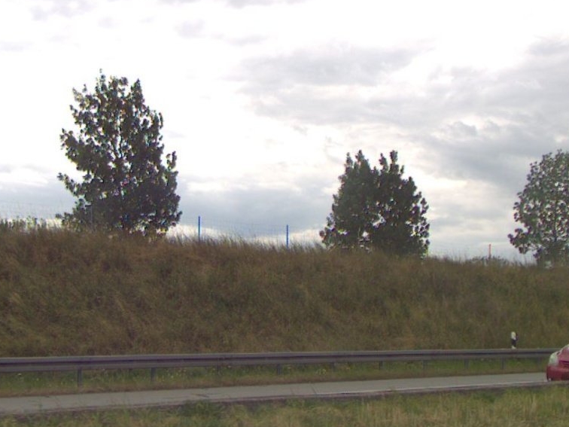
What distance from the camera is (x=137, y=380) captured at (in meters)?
16.6

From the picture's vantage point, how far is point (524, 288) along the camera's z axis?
1610 inches

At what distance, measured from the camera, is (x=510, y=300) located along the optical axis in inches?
1454

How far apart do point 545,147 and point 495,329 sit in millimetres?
24129

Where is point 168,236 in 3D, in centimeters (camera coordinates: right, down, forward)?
(-478, 91, 3057)

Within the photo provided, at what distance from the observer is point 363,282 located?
3360 cm

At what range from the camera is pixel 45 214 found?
87.5 ft

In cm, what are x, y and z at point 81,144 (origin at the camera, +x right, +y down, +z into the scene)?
(-855, -288, 3079)

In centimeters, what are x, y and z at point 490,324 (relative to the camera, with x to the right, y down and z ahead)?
(845, 455, 3310)

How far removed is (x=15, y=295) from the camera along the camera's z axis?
20.7 meters

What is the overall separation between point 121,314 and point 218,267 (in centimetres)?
655

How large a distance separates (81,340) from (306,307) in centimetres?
1075

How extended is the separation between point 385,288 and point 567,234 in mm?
26370

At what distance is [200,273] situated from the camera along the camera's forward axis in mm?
26203

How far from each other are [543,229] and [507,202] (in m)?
2.98

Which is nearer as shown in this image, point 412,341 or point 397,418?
point 397,418

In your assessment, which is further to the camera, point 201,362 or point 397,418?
point 201,362

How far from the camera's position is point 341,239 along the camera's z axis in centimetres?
3692

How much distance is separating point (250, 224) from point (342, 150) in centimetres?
1123

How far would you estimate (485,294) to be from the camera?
35.9 m

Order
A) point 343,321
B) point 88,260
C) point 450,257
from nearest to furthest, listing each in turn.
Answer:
point 88,260 < point 343,321 < point 450,257

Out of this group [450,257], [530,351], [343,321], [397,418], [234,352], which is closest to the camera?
[397,418]

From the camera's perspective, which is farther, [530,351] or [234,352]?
[530,351]
